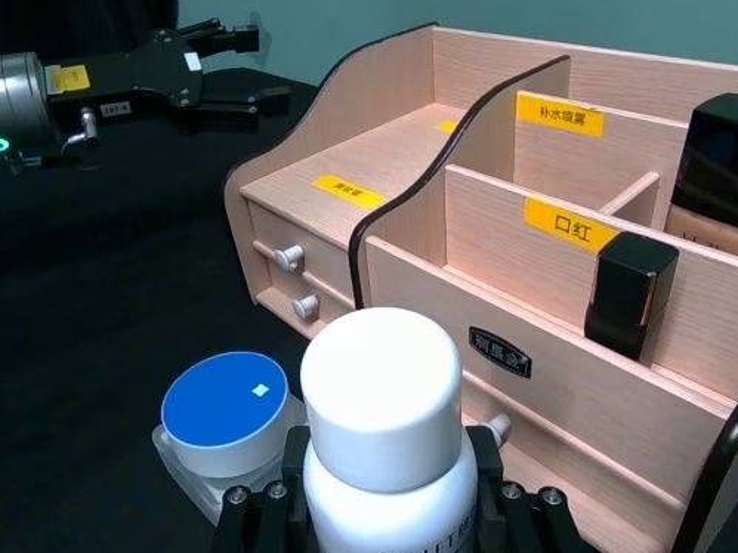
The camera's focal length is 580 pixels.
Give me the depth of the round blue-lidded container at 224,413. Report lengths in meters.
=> Its depth is about 0.240 meters.
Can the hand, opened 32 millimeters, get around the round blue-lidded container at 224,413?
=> No.
